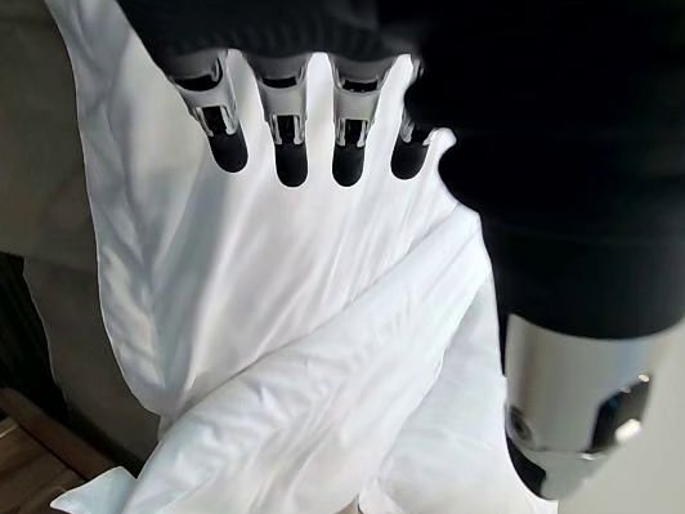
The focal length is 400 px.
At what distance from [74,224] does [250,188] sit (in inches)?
7.69

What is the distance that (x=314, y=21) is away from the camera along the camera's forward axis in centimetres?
6.9

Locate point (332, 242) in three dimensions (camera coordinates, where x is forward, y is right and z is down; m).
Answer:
(0.435, -0.010, -0.015)

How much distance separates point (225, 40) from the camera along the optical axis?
3.03 inches

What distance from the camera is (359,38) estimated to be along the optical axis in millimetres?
72

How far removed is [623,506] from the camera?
2.709ft

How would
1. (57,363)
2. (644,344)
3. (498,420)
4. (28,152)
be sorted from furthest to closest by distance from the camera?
(498,420) → (57,363) → (28,152) → (644,344)

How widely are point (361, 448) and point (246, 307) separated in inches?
10.14

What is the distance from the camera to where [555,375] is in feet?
0.218

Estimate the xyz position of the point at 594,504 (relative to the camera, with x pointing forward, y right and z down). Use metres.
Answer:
(0.834, 0.533, 0.524)

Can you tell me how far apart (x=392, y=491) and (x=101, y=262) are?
1.819 ft

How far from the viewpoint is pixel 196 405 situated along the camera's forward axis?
0.392 meters

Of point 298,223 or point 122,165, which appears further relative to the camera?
point 298,223

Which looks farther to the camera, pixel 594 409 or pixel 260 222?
pixel 260 222

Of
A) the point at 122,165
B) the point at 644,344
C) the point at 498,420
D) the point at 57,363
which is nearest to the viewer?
the point at 644,344

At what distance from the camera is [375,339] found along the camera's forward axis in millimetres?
499

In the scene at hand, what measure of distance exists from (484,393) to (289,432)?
19.76 inches

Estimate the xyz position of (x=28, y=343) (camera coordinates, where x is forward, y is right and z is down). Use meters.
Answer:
(0.657, -0.504, 0.139)

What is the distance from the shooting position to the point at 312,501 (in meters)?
0.459

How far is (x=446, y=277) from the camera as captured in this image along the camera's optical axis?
0.659 m

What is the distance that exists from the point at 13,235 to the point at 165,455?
28.2 centimetres

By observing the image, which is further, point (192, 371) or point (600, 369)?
point (192, 371)

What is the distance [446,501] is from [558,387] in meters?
0.708
